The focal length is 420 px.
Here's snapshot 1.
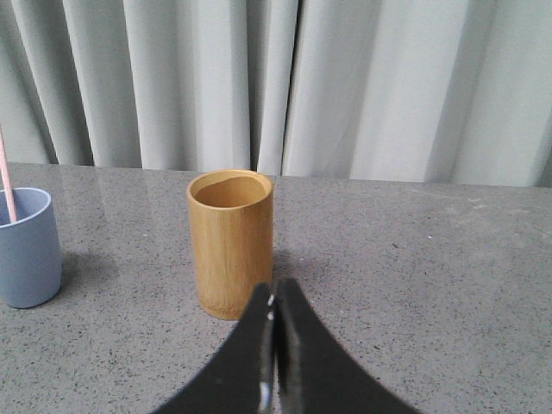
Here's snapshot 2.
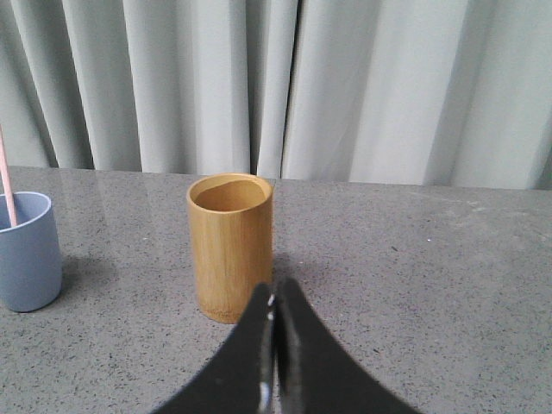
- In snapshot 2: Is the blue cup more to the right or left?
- Left.
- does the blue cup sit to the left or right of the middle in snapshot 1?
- Left.
